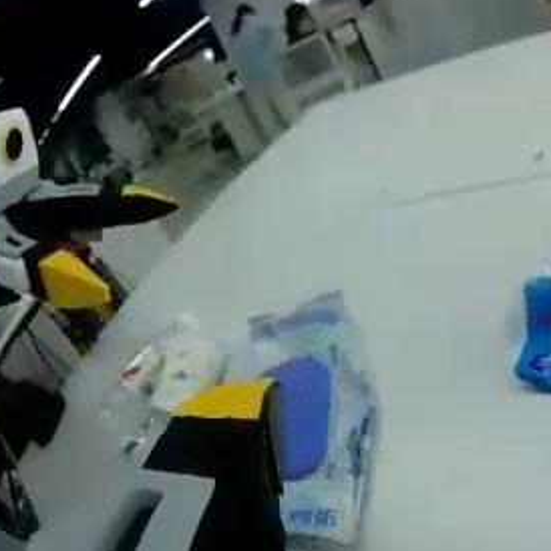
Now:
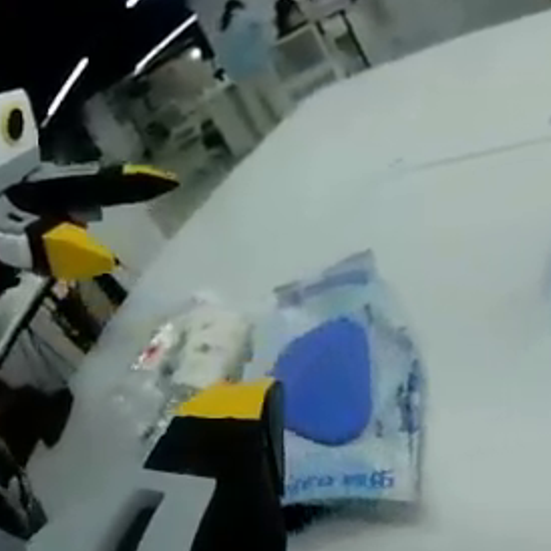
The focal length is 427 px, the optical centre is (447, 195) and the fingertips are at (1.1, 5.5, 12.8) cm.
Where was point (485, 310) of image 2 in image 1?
[443, 361]
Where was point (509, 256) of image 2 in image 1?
[473, 305]
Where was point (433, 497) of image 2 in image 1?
[376, 535]
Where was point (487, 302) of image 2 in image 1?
[446, 353]
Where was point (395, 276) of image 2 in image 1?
[363, 317]
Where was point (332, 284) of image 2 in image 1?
[303, 321]
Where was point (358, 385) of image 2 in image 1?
[318, 424]
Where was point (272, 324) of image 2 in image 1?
[245, 356]
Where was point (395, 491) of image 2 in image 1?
[335, 531]
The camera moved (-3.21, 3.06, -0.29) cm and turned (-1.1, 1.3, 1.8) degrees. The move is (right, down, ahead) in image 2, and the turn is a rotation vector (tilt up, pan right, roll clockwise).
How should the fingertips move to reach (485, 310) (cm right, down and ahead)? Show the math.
Same point in image 1: (443, 361)
Lens distortion: small
Without the rotation = (443, 361) rotated by (1.1, -1.3, -1.8) degrees = (438, 352)
Disparity in x = 438 - 485 = -47 px
Pixels from centre = 438 - 447 = -9 px
Depth = (focal length * move right - pixels from centre * move ahead) / disparity = (427 * (-3.21) - (-9) * (-0.29)) / (-47) = (-1370.67 - 2.61) / (-47) = -1373.28 / (-47) = 29.2 cm
Right of the camera: about 2.6 cm
Down from the camera: about 8.1 cm
Offset = (right, down, depth) - fingertips = (2.6, 8.1, 29.2) - (1.1, 5.5, 12.8) = (1.5, 2.6, 16.4) cm
Is that point where the fingertips would close? no
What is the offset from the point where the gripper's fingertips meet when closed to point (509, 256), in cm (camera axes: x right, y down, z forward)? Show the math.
Same point in image 1: (473, 305)
Lens distortion: small
Without the rotation = (473, 305) rotated by (1.1, -1.3, -1.8) degrees = (466, 295)
Disparity in x = 466 - 509 = -43 px
Pixels from centre = 466 - 447 = 19 px
Depth = (focal length * move right - pixels from centre * move ahead) / disparity = (427 * (-3.21) - 19 * (-0.29)) / (-43) = (-1370.67 - (-5.51)) / (-43) = -1365.16 / (-43) = 31.7 cm
Right of the camera = (x - centre x) * depth / focal length = (509 - 447) * 31.7 / 427 = 4.6 cm
Down from the camera = (y - centre y) * depth / focal length = (256 - 195) * 31.7 / 427 = 4.5 cm
Offset = (right, down, depth) - fingertips = (4.6, 4.5, 31.7) - (1.1, 5.5, 12.8) = (3.5, -1.0, 18.9) cm
Is that point where the fingertips would close? no
